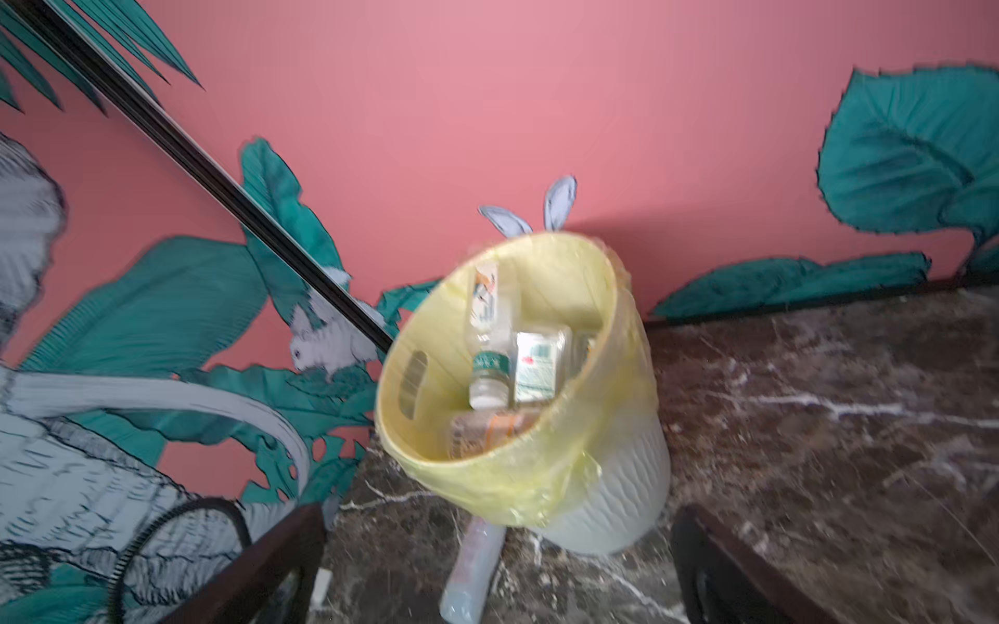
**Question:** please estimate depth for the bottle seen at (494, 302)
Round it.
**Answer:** roughly 38cm

